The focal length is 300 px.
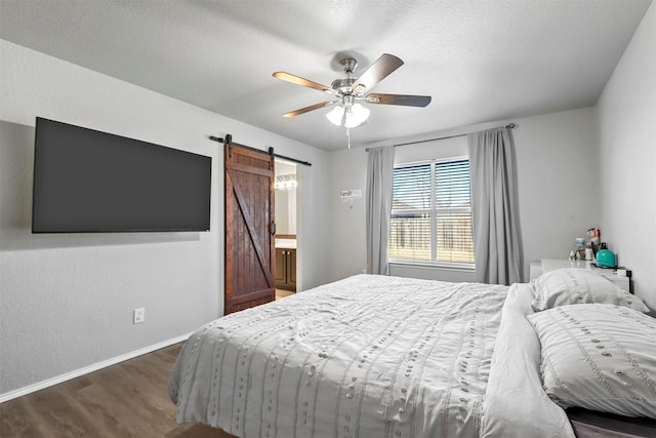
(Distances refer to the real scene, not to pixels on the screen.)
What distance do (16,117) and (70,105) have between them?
14.2 inches

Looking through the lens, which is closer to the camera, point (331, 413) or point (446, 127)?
point (331, 413)

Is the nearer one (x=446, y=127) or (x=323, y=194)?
(x=446, y=127)

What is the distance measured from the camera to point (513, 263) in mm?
3631

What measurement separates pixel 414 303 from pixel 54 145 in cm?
289

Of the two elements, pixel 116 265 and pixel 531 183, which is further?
pixel 531 183

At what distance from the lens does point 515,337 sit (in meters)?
1.24

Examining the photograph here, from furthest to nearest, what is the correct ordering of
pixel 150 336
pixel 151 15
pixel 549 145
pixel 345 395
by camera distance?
pixel 549 145, pixel 150 336, pixel 151 15, pixel 345 395

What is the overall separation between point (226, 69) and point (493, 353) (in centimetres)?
273

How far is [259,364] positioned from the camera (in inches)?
52.5

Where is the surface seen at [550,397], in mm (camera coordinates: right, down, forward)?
(687, 550, 916)

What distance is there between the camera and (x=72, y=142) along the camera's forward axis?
90.4 inches

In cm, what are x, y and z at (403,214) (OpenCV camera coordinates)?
(118, -6, 465)

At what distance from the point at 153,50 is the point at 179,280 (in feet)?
7.05

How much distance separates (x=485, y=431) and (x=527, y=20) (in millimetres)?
2332

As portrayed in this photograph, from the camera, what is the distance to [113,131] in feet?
8.76

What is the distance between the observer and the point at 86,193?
2.38 meters

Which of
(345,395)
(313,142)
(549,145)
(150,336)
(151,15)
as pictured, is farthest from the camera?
(313,142)

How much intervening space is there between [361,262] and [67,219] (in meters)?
3.76

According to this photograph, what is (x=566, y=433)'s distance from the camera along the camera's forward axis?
0.79 meters

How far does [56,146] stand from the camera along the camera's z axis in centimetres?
221

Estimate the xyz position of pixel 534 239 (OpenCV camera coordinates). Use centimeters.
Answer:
(253, 25, 364)

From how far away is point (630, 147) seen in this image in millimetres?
2191
